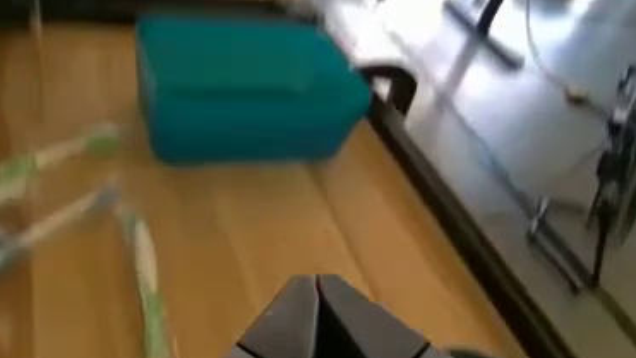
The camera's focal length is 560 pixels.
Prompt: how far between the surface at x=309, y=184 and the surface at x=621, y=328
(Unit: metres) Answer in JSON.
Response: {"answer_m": 1.705}

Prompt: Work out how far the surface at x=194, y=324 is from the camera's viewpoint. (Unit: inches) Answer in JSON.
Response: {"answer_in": 13.3}

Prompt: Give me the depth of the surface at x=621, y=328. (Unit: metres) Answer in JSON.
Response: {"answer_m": 1.807}

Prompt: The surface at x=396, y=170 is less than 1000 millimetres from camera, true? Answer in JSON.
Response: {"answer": true}

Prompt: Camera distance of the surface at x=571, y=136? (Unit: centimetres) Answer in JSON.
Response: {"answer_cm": 268.7}

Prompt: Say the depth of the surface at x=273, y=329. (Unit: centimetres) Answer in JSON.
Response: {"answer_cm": 7.8}

